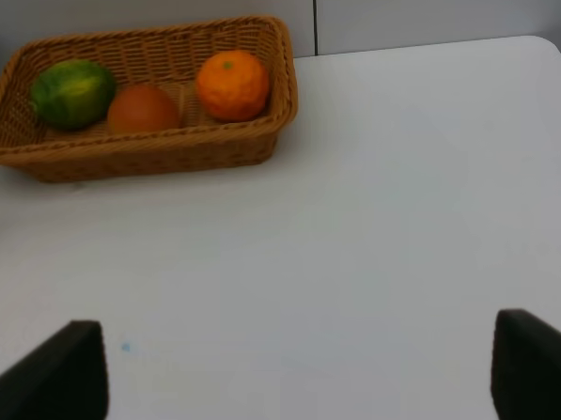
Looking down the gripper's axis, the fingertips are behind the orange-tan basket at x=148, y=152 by 16.0 inches.
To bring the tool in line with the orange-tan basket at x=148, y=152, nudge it left.
